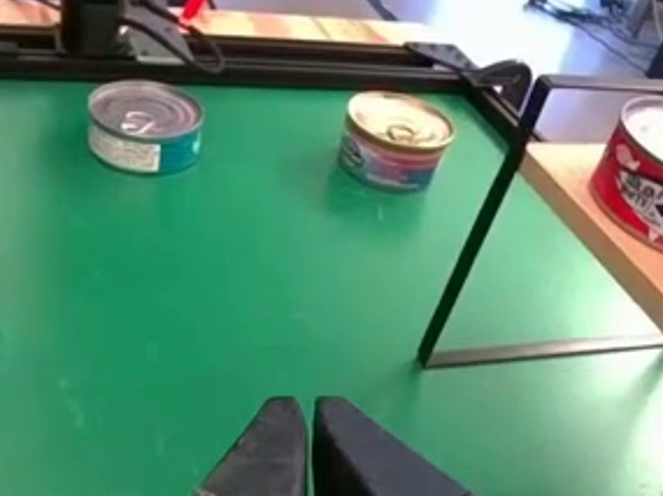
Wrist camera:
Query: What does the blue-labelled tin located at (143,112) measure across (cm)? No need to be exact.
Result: Approximately 8 centimetres
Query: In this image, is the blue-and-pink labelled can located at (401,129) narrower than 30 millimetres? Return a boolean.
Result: False
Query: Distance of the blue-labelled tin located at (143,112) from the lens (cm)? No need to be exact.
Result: Approximately 56 centimetres
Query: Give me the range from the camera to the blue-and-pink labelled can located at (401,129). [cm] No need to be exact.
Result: Approximately 58 centimetres
